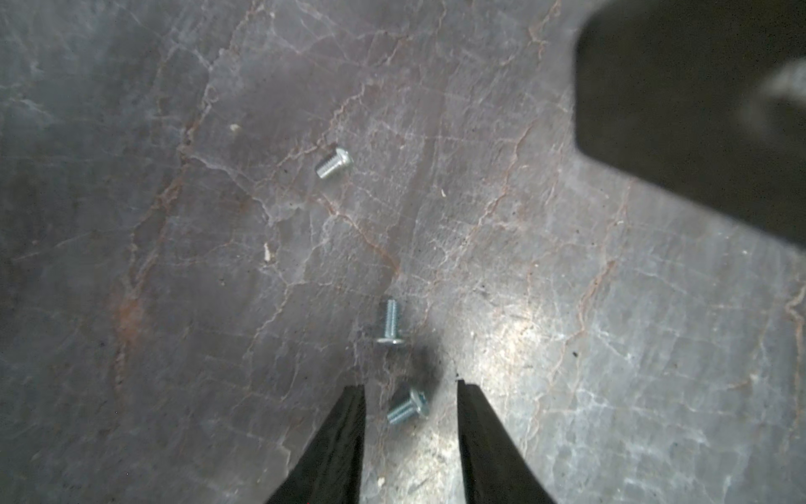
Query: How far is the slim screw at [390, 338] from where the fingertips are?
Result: approximately 0.022 meters
